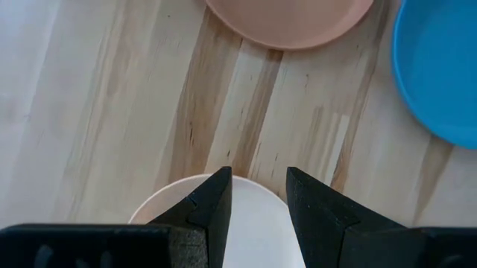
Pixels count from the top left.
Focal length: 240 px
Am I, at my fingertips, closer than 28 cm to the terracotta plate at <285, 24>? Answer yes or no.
yes
